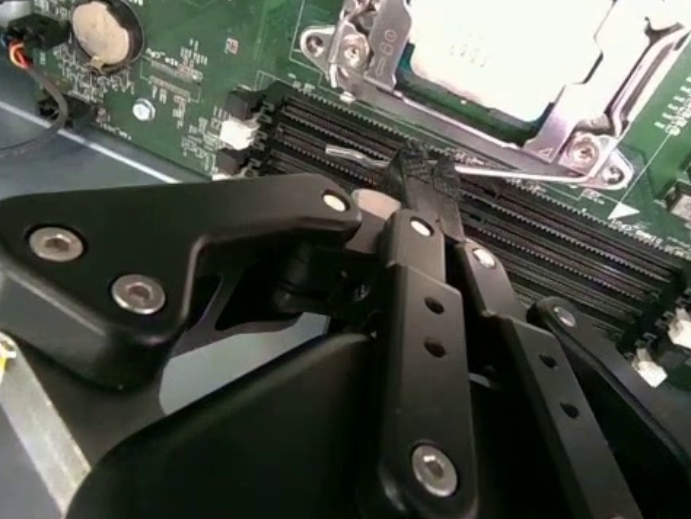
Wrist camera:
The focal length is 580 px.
Query: For this image, is the camera closer to the spot at pixel (x=158, y=117) or not, when compared with the spot at pixel (x=427, y=67)?
Result: No
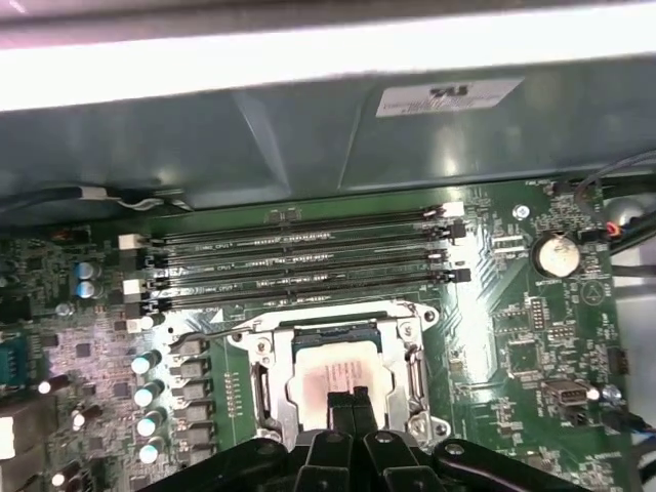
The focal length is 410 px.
Query: For this image, is the camera closer to the spot at pixel (x=80, y=131) or not, when compared with the spot at pixel (x=544, y=378)?
Result: Yes
